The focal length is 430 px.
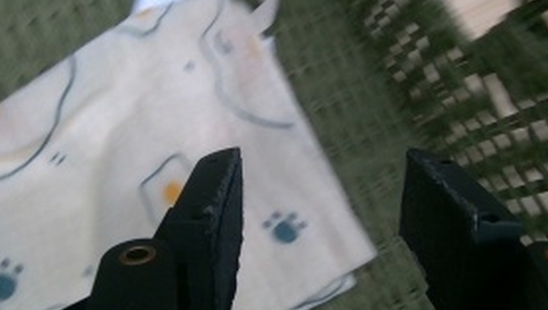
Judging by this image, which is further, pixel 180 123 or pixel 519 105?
pixel 180 123

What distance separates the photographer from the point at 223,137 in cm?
19.7

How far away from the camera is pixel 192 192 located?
3.32 inches

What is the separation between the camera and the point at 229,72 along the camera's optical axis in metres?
0.202

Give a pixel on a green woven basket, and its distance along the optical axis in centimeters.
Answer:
(479, 87), 16.9 centimeters

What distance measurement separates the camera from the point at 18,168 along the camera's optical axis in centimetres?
18.0

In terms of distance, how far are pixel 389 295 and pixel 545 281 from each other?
0.507 feet

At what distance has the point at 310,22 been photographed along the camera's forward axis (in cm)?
23.3

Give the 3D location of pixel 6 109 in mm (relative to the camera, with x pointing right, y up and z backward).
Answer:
(-109, 19, -177)

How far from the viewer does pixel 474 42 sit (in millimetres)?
161

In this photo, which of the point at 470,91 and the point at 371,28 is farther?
the point at 371,28

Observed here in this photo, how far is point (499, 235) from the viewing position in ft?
0.229

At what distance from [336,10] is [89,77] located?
0.436 feet

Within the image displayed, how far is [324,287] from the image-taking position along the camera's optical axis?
0.192 meters

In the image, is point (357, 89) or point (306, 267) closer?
point (306, 267)

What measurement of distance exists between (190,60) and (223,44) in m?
0.017

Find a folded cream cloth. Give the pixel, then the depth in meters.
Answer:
(115,135), 0.189 meters

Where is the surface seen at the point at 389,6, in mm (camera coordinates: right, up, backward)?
(55, 70, -200)

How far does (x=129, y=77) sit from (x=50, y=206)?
2.53 inches
